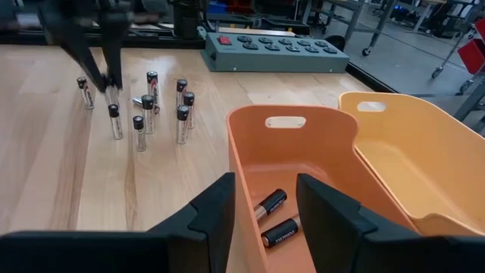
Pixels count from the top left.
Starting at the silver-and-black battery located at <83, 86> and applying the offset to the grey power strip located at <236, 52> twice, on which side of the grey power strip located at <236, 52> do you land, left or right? right
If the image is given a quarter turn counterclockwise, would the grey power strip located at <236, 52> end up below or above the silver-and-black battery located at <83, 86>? above
